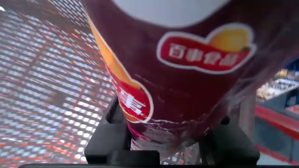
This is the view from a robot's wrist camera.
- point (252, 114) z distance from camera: 182 millimeters
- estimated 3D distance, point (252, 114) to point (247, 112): 5 millimeters
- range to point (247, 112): 185 millimeters
